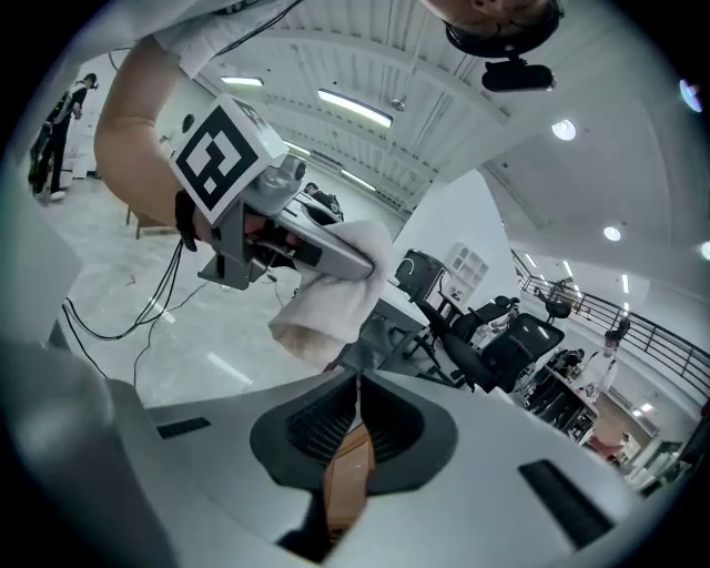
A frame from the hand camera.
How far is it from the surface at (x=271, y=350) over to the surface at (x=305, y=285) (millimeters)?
roughly 1142 mm
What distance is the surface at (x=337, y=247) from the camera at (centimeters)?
roughly 13.5 cm
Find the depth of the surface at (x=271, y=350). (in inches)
roughly 41.4 in
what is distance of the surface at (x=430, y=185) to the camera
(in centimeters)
roughly 255.9 cm
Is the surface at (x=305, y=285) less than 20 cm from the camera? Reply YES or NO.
YES
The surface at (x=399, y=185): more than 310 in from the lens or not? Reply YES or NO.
NO
